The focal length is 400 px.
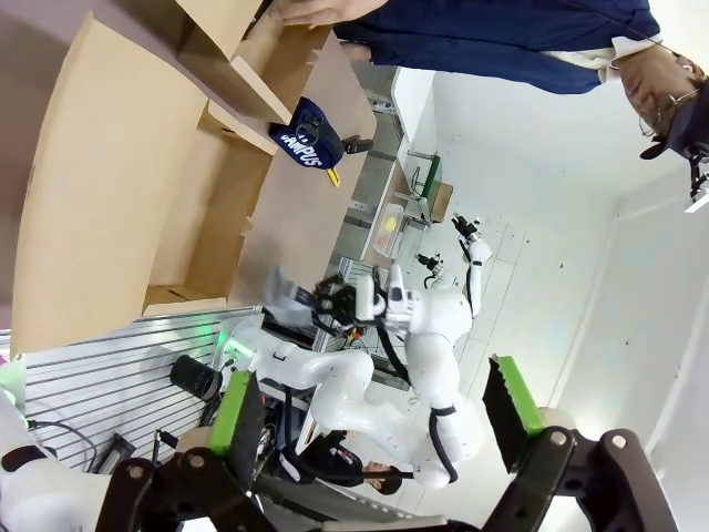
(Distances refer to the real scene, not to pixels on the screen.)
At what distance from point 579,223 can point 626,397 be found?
186.5 centimetres

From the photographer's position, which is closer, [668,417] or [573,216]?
[668,417]

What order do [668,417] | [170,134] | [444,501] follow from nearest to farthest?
[170,134] → [668,417] → [444,501]

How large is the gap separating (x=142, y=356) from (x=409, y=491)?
345.5 centimetres

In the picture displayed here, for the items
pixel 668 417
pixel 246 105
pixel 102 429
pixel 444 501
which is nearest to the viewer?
pixel 246 105

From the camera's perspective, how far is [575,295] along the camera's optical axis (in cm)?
343.3

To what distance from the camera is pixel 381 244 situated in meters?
2.17

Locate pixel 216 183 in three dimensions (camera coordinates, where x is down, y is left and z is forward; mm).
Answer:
(-135, 210, 578)

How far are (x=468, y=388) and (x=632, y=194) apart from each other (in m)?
2.48

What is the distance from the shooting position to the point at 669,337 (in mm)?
1973

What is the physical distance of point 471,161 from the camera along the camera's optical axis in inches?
147.25

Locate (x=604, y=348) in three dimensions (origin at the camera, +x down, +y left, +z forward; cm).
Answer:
(62.1, -203.0, 279.6)

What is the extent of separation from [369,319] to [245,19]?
53.1 cm

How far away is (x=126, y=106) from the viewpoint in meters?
0.26

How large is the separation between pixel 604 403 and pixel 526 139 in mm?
2293

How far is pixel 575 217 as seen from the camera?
3485 mm

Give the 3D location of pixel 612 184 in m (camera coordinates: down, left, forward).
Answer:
(-0.837, -2.462, 3.239)

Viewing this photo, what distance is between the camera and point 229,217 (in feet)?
1.88

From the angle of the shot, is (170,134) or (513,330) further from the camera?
(513,330)

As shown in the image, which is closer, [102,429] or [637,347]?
[102,429]

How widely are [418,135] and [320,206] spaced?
1.33 meters

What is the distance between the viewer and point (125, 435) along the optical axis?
2.415 feet

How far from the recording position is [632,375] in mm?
2255
